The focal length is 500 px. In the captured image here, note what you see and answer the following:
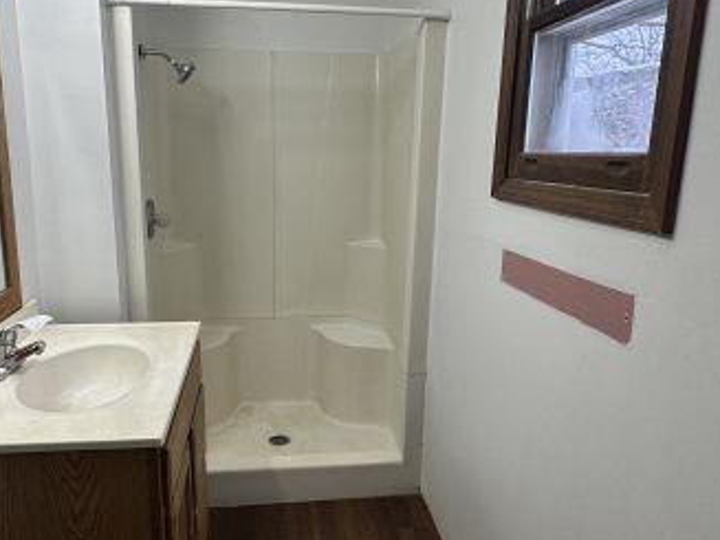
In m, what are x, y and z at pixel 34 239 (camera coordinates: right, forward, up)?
(-1.10, 1.56, 0.10)

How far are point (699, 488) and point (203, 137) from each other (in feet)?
7.71

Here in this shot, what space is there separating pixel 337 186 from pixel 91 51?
142 cm

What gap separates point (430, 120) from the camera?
1916mm

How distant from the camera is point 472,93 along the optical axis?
5.43 ft

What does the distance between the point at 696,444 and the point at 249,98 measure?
2.30 metres

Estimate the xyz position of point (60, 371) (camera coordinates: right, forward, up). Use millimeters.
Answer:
(-891, 1387, -296)

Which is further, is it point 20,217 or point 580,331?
point 20,217

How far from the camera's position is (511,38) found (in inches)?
55.1

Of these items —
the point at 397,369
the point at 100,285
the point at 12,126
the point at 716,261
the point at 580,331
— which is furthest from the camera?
the point at 397,369

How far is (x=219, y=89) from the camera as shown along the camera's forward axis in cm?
247

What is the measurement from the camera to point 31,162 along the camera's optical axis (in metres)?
1.52

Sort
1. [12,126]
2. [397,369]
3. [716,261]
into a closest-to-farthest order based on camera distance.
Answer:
[716,261], [12,126], [397,369]

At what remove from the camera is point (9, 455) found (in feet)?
3.12

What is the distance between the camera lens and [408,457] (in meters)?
2.19

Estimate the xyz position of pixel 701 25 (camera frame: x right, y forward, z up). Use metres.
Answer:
(0.52, 0.84, 0.38)

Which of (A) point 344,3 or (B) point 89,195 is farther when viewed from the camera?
(A) point 344,3

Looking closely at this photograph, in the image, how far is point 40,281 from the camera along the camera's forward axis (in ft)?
5.25

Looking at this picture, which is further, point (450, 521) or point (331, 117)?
point (331, 117)

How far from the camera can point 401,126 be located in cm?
228

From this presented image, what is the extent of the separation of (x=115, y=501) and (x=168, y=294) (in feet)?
4.74

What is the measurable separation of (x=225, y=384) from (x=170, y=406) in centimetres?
148

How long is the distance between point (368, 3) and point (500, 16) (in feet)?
4.49
